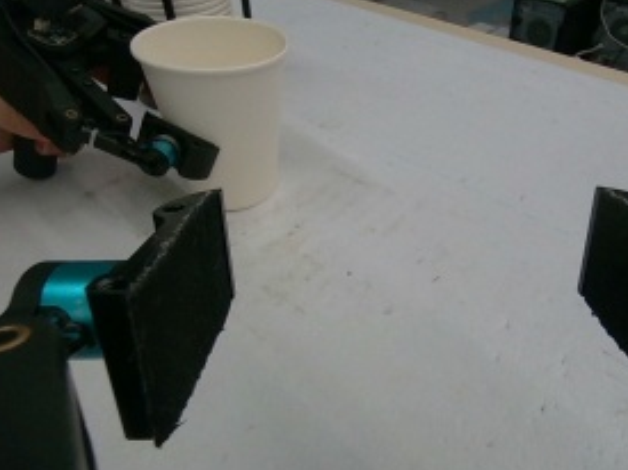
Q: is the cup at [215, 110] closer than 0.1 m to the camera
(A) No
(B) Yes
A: A
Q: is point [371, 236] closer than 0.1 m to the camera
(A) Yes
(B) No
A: B
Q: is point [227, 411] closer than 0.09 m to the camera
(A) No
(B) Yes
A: A
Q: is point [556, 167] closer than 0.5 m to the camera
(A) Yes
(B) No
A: A
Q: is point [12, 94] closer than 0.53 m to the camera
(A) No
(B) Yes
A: B
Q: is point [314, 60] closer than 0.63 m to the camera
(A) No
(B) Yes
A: B
